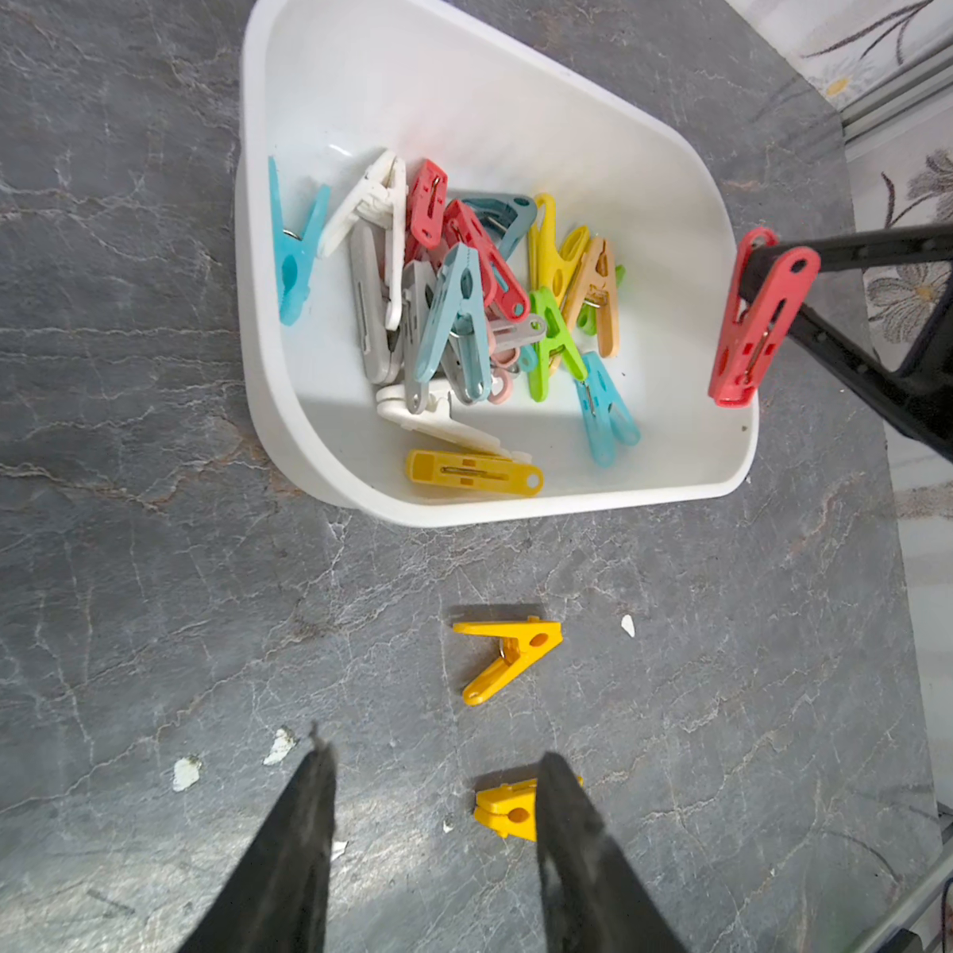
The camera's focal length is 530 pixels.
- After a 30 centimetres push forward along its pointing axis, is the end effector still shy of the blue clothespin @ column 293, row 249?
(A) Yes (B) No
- B
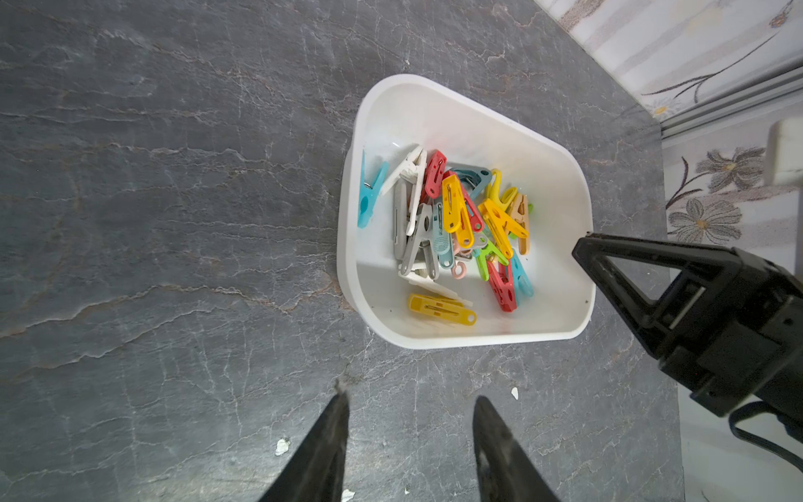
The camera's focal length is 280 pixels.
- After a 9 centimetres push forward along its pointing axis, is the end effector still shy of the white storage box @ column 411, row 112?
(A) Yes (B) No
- A
